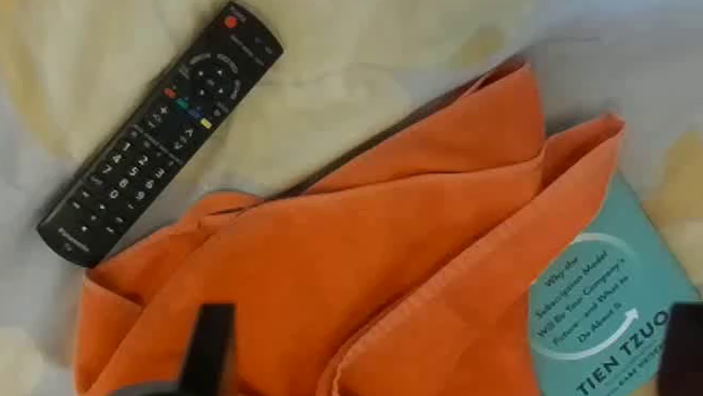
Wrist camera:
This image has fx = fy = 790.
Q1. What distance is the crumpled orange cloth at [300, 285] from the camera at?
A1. around 56 centimeters

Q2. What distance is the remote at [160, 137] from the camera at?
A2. around 52 centimeters

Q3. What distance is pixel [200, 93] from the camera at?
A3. around 52 centimeters

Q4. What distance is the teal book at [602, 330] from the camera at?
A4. around 66 centimeters

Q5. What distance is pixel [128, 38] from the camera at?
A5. around 52 centimeters

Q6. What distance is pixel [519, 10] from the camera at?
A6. around 59 centimeters

